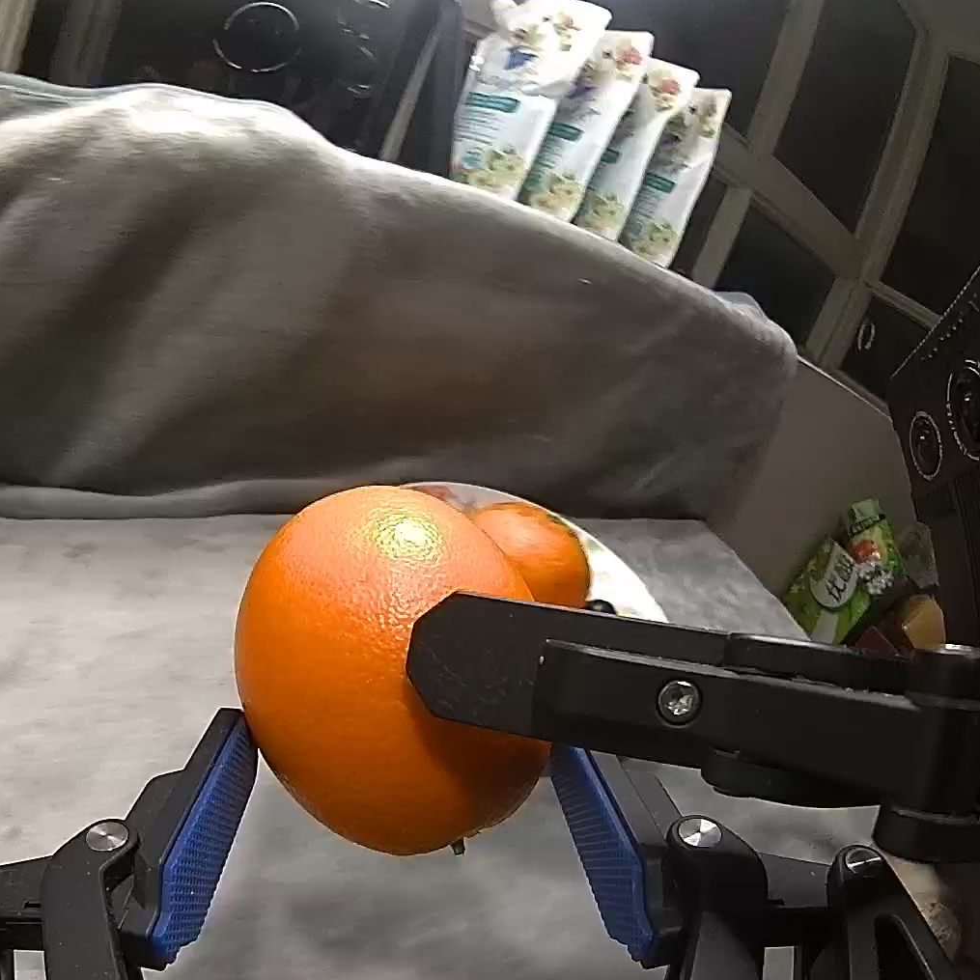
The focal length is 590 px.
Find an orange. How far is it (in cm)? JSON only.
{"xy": [337, 590], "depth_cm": 10.2}
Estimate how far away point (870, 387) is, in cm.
147.0
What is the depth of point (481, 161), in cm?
40.9
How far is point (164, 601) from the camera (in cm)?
24.9
